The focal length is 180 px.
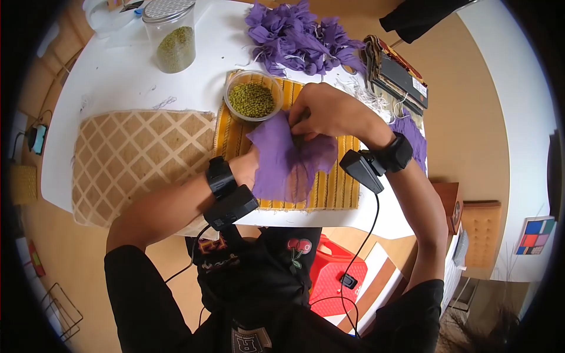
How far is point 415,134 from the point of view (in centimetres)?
46.2

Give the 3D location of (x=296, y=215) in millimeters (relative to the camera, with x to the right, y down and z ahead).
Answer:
(20, 73, 320)

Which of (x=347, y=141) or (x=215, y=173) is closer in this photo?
(x=215, y=173)

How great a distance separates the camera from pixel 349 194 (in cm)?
36.4

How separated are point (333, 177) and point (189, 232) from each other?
289 mm

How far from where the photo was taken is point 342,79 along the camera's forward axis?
15.19 inches

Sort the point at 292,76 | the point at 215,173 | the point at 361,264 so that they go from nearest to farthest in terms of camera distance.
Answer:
the point at 215,173 < the point at 292,76 < the point at 361,264

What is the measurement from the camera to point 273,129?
0.253 meters

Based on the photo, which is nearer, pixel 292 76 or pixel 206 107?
pixel 206 107

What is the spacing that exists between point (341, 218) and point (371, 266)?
4.267 feet

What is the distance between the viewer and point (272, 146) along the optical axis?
0.814 ft

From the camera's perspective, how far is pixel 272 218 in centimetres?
30.5

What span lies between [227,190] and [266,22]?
340 millimetres

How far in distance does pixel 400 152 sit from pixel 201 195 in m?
0.249

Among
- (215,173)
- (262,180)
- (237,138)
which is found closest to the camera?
(215,173)

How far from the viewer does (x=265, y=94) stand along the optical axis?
28.6cm

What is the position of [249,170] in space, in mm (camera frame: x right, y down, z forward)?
(-49, -6, 242)

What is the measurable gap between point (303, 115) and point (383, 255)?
61.46 inches

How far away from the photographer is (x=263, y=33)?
0.265 metres

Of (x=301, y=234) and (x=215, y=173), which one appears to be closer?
(x=215, y=173)

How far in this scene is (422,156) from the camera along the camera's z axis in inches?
18.41

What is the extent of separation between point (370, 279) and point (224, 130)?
165.7cm

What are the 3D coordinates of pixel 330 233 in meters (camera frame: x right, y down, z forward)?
(0.311, 0.403, 1.173)
